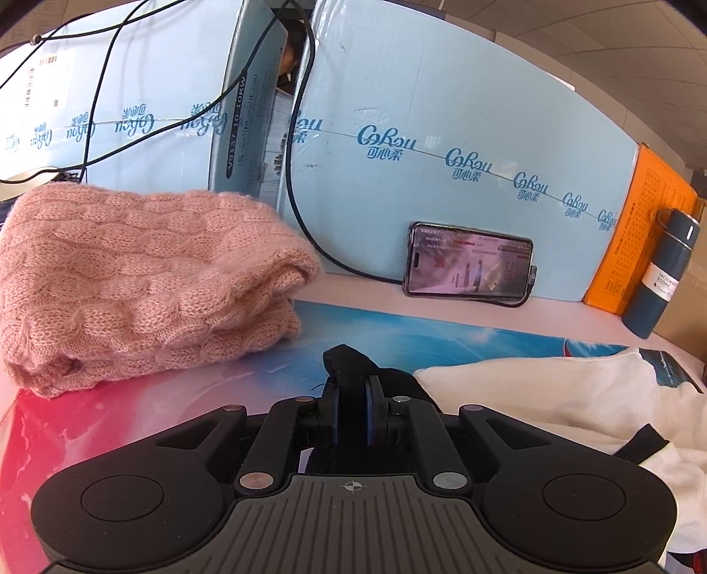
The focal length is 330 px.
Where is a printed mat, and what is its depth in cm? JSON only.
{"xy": [442, 340], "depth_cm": 27.1}
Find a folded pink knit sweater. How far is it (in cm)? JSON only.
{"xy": [132, 278], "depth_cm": 14.6}
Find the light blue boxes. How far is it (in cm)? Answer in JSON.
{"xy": [442, 133], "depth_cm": 27.4}
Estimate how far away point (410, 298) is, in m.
0.330
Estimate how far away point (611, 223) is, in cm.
37.2
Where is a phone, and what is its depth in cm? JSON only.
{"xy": [468, 265], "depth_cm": 33.8}
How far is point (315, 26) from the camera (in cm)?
20.3
